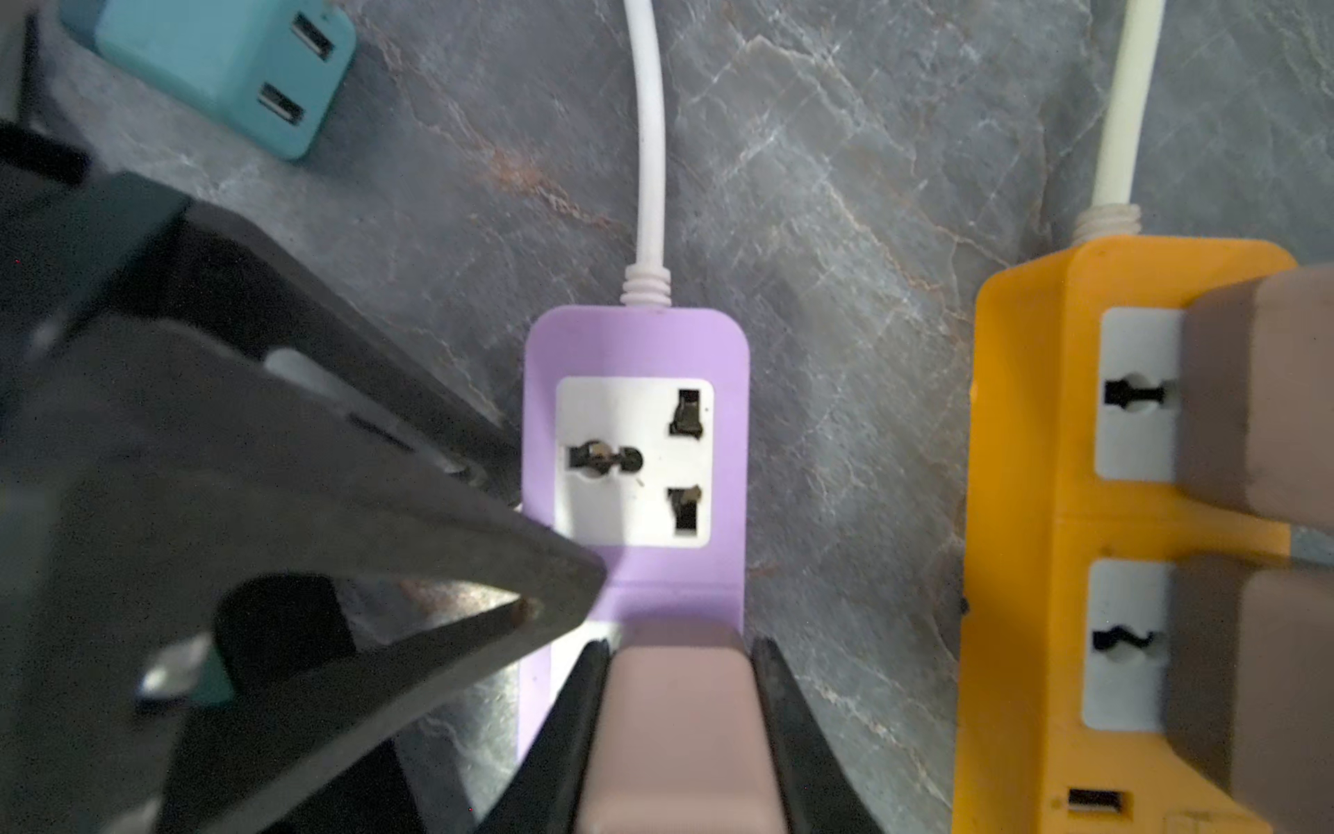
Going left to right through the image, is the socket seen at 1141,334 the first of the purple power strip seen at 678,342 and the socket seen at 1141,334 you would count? no
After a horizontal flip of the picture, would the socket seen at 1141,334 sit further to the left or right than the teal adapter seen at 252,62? left
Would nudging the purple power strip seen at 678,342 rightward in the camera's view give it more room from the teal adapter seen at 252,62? yes
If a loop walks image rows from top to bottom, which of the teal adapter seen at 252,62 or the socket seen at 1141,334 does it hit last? the socket
